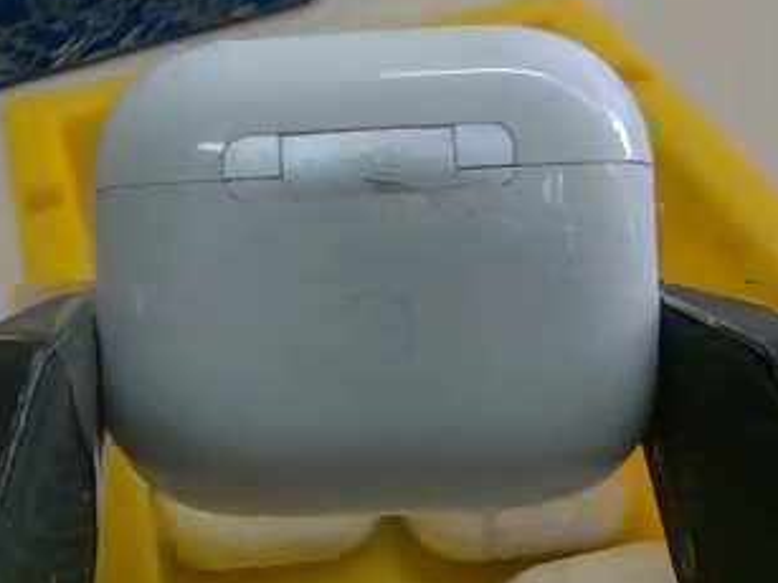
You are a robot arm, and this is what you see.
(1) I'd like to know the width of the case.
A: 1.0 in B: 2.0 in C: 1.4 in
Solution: B
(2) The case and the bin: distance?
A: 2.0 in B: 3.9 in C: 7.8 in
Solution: B
